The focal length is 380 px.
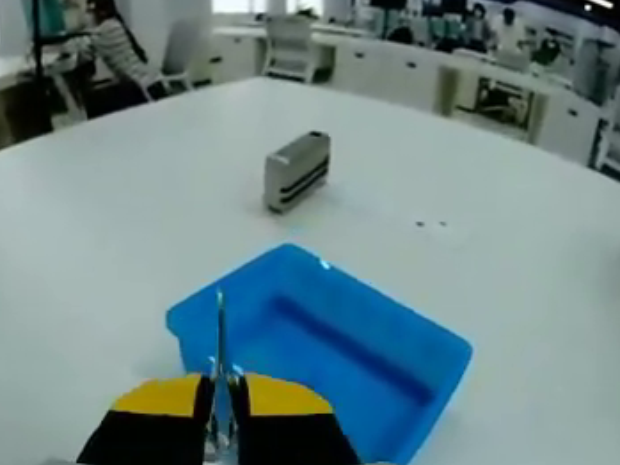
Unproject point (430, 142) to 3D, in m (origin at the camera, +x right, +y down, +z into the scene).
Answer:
(0.247, -0.169, 0.706)

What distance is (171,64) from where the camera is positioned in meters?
2.023

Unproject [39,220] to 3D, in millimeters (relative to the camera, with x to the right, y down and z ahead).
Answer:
(-313, -7, 356)

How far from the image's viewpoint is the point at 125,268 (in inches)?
12.56

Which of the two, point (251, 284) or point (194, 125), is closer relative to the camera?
point (251, 284)

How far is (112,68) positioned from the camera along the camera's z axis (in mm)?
1835

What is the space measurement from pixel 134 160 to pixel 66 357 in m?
0.369

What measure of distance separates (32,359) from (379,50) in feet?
8.779

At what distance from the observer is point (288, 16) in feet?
8.429

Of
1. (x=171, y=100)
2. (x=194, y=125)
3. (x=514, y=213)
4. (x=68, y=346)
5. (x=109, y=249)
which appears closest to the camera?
(x=68, y=346)

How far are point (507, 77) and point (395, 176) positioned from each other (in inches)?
98.35

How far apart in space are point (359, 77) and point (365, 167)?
7.363ft

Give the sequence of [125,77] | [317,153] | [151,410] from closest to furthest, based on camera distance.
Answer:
[151,410]
[317,153]
[125,77]

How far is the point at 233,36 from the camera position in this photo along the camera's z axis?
288.6 centimetres

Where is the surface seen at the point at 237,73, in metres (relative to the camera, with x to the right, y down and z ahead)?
(-0.601, -1.394, 3.026)

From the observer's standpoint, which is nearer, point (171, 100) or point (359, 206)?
point (359, 206)

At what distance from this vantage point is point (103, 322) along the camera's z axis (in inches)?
10.30

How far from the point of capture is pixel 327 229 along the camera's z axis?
415 millimetres

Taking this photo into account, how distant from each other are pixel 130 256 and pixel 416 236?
309 mm

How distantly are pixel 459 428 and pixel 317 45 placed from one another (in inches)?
114.73

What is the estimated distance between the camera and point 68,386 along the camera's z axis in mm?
207

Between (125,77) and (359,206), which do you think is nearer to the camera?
(359,206)

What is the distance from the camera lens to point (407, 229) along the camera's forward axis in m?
0.433
